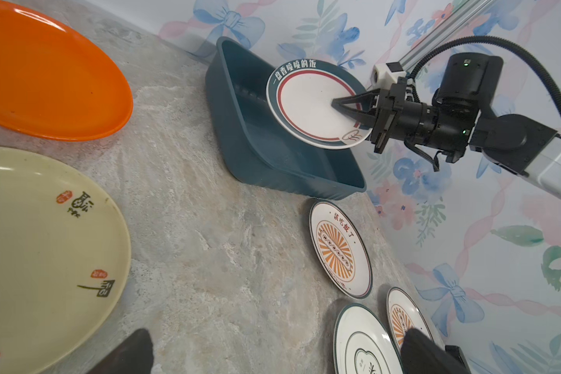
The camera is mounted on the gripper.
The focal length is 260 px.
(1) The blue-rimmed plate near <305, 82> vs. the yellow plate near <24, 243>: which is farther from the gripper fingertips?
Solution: the blue-rimmed plate
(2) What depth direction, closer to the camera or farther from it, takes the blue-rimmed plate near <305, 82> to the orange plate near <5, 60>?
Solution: closer
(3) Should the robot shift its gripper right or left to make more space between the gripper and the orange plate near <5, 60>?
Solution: right
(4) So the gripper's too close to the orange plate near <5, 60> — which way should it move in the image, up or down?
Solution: down
